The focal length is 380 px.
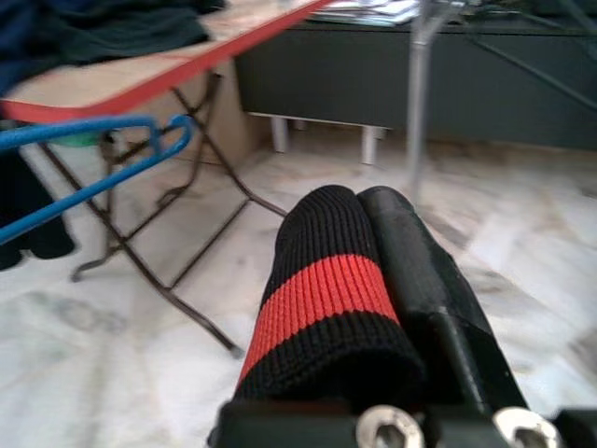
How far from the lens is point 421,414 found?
62 mm

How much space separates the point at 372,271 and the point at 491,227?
126.2 cm

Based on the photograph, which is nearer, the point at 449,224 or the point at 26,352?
the point at 26,352

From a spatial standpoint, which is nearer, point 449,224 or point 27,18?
point 27,18

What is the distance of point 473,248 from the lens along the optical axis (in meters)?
1.121

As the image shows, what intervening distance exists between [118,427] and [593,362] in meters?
1.041

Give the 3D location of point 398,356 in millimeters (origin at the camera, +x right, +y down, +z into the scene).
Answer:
(19, 27, 72)

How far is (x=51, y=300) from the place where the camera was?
1068mm

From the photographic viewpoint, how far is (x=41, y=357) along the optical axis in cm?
92.1

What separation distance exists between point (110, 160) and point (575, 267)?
1.201m

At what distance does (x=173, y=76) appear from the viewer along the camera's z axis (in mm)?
375

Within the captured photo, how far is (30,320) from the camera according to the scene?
1.012m

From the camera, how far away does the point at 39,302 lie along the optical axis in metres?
1.062

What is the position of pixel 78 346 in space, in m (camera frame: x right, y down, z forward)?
(-0.553, 0.328, 0.937)

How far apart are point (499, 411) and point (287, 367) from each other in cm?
3.7

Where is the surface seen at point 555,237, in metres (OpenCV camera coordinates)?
(0.781, 0.065, 1.134)

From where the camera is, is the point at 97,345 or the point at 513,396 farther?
the point at 97,345

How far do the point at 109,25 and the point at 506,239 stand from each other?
1.153 meters

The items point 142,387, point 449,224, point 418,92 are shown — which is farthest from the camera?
point 449,224

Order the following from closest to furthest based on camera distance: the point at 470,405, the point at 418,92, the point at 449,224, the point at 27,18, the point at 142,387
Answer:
the point at 470,405 → the point at 27,18 → the point at 418,92 → the point at 142,387 → the point at 449,224

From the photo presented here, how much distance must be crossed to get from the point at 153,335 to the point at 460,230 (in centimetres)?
95.4

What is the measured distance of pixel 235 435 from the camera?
0.054 metres

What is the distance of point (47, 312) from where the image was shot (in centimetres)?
103.1
